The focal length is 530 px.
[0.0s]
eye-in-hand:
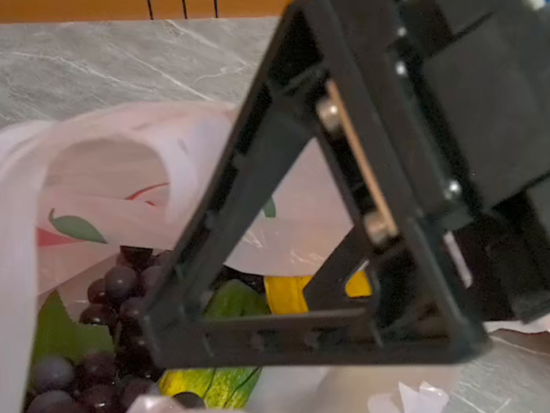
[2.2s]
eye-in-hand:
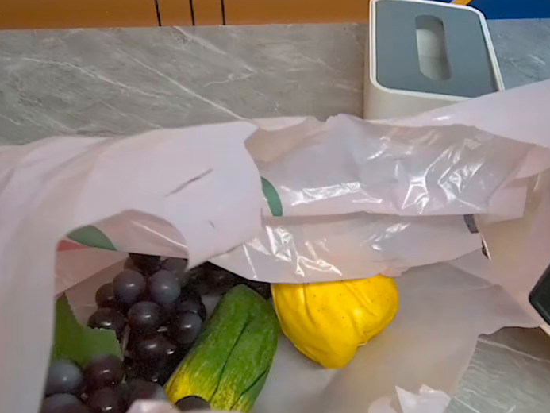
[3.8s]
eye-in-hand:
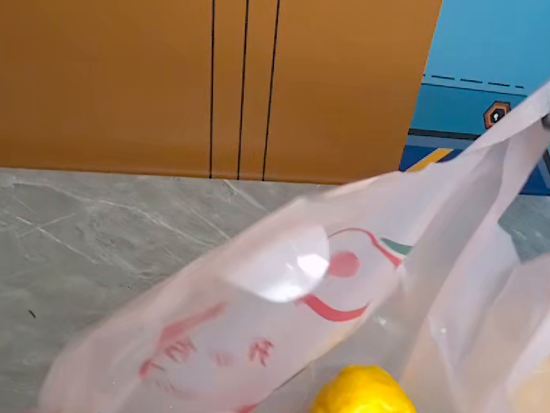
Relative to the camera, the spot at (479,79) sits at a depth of 74.2 centimeters.
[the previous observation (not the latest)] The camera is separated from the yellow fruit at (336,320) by 29.1 centimeters.
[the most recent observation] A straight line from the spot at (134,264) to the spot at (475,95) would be 50.8 centimeters long.
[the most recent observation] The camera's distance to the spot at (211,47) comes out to 68.8 centimeters.
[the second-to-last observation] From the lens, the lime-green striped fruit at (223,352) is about 29.0 centimeters away.
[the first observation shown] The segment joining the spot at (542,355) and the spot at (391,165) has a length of 31.3 centimeters.
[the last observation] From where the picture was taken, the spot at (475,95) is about 75.6 centimeters away.
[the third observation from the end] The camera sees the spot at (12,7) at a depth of 65.3 centimeters.
